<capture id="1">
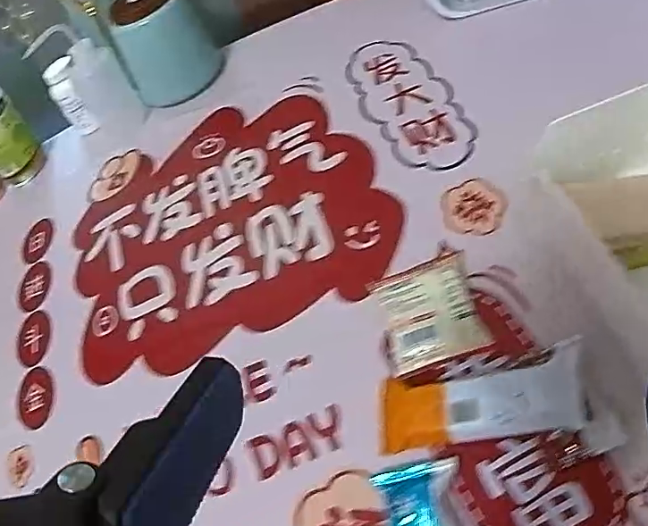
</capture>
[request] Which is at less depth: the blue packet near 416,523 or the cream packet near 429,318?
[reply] The blue packet.
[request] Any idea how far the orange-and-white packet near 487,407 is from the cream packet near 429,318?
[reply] About 7.8 cm.
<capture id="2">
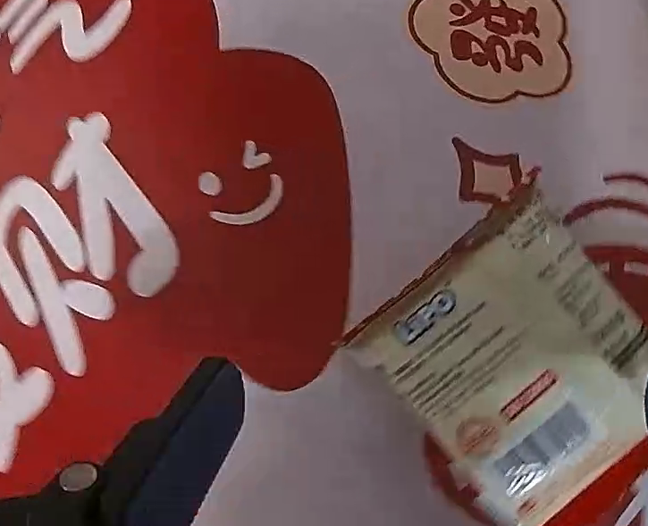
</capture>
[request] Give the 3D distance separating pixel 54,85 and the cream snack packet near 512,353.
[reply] About 18.1 cm.
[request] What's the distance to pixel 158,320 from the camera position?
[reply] About 15.8 cm.
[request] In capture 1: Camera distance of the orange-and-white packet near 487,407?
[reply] About 29.9 cm.
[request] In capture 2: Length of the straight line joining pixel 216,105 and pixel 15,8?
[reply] About 12.7 cm.
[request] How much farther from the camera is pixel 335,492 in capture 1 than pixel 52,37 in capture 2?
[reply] 14.0 cm.
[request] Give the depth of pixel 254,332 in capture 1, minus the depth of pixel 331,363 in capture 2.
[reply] 26.6 cm.
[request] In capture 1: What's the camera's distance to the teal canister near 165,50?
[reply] About 55.6 cm.
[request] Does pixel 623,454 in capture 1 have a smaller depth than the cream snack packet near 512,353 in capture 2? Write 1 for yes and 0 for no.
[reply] 0
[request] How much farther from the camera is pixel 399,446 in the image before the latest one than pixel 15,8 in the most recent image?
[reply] 12.2 cm.
